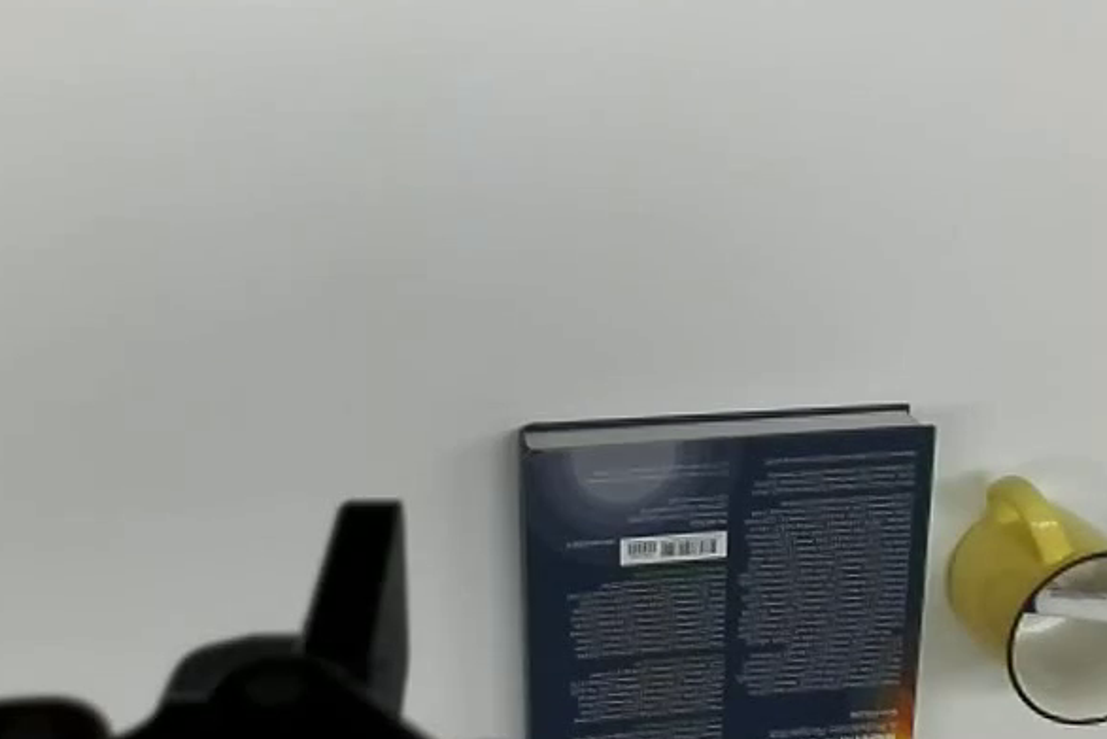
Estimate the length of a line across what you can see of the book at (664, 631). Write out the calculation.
Real size ≈ 21.1 cm
Edges: (521, 636), (921, 624)
Apparent size = sqrt((921 - 521)^2 + (636 - 624)^2) = 400 px
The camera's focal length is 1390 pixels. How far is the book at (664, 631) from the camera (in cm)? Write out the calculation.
Distance = focal length * real size / apparent size = 1390 * 21.1 / 400 = 73.3 cm
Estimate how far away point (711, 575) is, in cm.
70.4
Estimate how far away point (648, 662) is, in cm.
71.5
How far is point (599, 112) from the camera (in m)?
0.67
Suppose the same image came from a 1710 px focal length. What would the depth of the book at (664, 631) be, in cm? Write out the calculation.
Distance = focal length * real size / apparent size = 1710 * 21.1 / 400 = 90.2 cm
